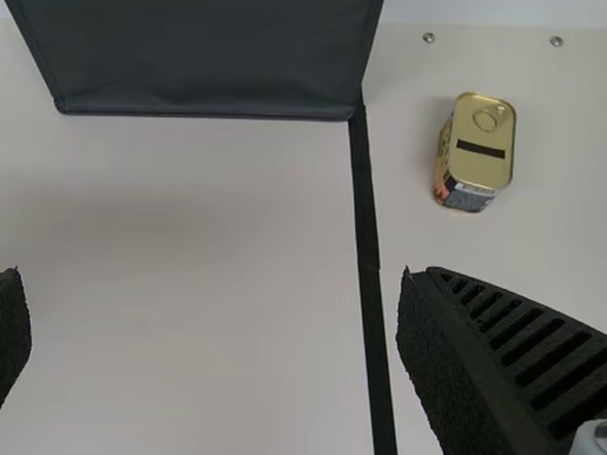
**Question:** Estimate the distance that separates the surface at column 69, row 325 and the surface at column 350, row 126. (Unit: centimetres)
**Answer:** 32.1 cm

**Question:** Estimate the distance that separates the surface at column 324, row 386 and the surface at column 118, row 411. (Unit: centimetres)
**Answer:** 16.2 cm

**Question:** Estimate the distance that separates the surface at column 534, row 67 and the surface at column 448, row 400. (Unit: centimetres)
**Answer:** 60.0 cm

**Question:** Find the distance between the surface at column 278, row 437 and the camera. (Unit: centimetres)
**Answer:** 40.7 cm

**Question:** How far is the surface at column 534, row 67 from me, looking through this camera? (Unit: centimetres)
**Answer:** 61.0 cm

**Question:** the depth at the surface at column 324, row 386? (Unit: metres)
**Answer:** 0.429 m

